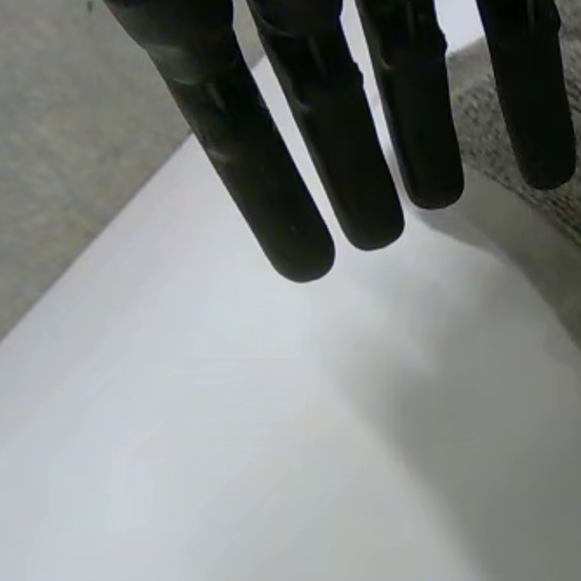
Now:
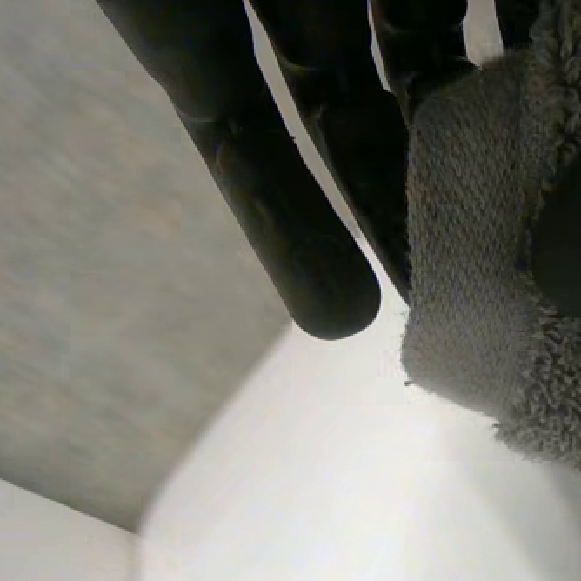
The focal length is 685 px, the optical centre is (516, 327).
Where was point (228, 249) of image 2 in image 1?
[14, 114]
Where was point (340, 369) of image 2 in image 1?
[166, 272]
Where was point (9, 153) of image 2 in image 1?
out of view
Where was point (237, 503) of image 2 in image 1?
[14, 448]
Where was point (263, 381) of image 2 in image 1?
[66, 293]
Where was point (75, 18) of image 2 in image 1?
out of view
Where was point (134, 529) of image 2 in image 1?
out of view
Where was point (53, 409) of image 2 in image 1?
out of view
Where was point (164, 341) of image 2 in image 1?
out of view
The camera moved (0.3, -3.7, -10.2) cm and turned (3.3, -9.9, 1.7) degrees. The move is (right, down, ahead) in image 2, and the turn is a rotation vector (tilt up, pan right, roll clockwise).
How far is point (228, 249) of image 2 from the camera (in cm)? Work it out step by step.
Same point in image 1: (14, 114)
Lens distortion: too large to triangulate
Depth ≈ 62.0 cm
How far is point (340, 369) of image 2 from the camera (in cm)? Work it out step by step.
Same point in image 1: (166, 272)
Lens distortion: small
Without the rotation = (166, 272) rotated by (-3.3, 9.9, -1.7) degrees = (304, 322)
Shift in y = 322 - 369 = -47 px
Pixels from centre = 322 - 327 = -5 px
Depth = (focal length * move down - pixels from centre * move ahead) / shift = (685 * (-3.7) - (-5) * (-10.2)) / (-47) = (-2534.5 - 51) / (-47) = -2585.5 / (-47) = 55.0 cm
